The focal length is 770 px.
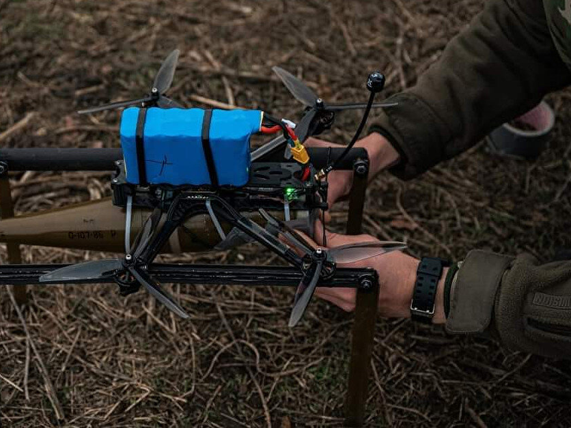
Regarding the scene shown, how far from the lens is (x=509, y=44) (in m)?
3.14

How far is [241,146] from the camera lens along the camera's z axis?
218cm

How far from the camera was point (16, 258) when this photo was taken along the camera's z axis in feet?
9.53

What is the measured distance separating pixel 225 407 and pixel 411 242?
1.23 m

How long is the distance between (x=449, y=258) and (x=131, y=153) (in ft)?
6.08

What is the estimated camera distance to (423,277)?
102 inches

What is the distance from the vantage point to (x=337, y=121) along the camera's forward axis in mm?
4117

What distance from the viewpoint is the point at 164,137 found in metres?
2.13

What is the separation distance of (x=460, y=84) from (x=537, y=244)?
97 centimetres

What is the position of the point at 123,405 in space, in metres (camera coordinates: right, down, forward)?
(-0.62, 0.73, 2.88)

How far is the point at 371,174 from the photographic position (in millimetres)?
3089

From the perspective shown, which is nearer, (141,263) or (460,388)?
(141,263)

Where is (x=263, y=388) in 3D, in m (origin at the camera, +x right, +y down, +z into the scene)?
(-0.08, 0.68, 2.99)

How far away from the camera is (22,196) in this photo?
3.58 meters

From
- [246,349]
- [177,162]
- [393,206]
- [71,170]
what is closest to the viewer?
[177,162]

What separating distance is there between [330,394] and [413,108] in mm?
1189

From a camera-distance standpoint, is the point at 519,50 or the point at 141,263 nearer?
the point at 141,263

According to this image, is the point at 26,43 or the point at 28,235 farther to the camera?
the point at 26,43

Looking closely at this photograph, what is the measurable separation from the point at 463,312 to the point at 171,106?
1.21m

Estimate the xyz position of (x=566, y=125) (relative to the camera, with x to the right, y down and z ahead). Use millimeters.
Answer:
(1548, -486, 4294)

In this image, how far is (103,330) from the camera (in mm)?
3140

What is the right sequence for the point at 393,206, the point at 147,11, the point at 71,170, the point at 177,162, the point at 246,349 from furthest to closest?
the point at 147,11
the point at 393,206
the point at 246,349
the point at 71,170
the point at 177,162

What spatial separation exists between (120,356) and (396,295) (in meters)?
1.17
